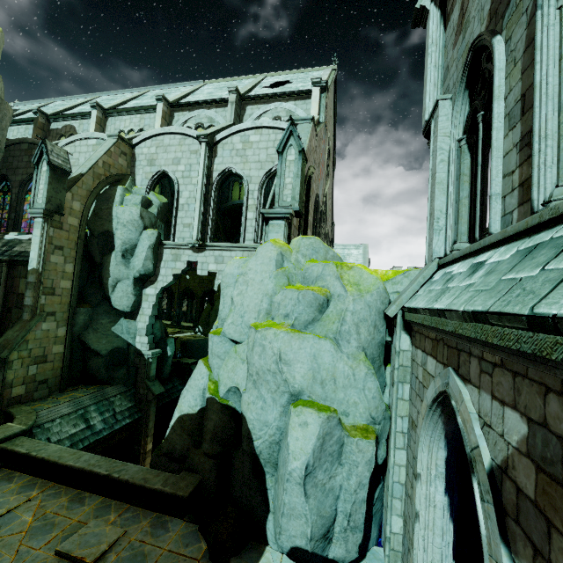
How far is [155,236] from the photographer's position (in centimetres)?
1634

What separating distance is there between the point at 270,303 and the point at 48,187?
41.5 feet

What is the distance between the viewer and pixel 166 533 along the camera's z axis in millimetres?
7375

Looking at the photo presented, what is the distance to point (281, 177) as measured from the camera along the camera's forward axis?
420 inches

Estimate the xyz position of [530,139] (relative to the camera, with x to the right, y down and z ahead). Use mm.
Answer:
(3461, -1971, 3906)

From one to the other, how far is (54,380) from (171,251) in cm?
877

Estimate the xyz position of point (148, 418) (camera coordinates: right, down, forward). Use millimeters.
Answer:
(-7701, 7904, 16266)

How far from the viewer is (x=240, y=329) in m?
9.38

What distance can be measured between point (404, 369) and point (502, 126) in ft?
17.5

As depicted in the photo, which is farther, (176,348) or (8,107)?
(176,348)

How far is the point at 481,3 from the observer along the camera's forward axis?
5840 millimetres

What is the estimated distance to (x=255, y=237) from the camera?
51.4 ft

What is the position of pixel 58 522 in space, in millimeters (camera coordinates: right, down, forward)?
(-5938, 6407, 7496)

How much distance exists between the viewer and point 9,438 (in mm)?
9742

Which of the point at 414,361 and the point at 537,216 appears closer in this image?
the point at 537,216

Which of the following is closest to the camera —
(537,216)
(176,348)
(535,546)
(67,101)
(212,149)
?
(535,546)

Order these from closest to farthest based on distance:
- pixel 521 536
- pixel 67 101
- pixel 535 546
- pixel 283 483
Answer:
pixel 535 546 → pixel 521 536 → pixel 283 483 → pixel 67 101

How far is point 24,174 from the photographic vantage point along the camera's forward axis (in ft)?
66.0

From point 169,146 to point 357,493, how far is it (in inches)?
765

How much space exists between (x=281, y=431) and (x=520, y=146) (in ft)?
24.0

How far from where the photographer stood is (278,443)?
7.11 metres

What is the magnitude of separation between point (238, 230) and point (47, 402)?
24.1 meters

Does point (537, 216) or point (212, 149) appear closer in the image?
point (537, 216)
